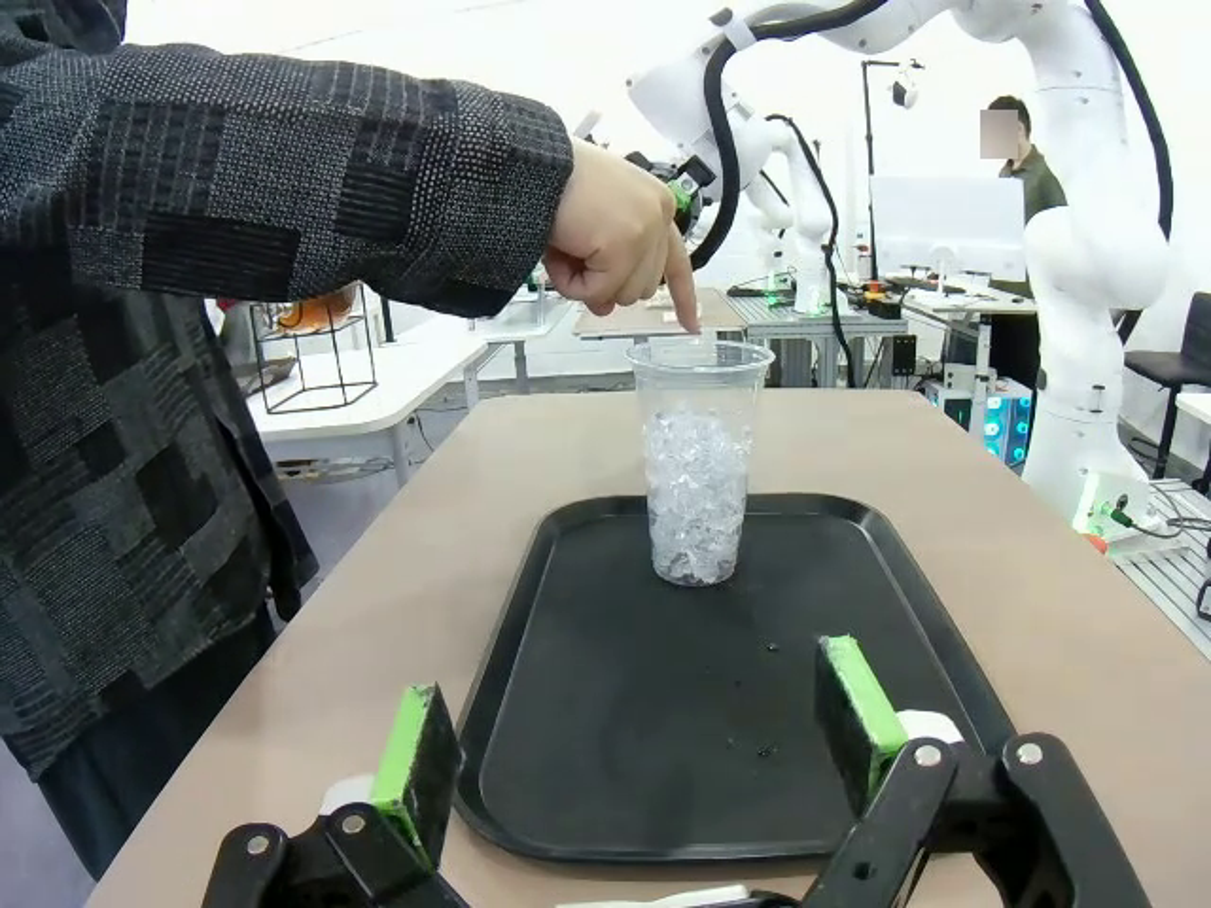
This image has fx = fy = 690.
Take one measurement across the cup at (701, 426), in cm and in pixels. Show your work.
True size ≈ 16.3 cm
Edge pixels: (701, 339), (701, 585)
Apparent size = 585 - 339 = 246 px
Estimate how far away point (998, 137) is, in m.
2.172
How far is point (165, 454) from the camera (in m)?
0.392
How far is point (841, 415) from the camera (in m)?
0.762
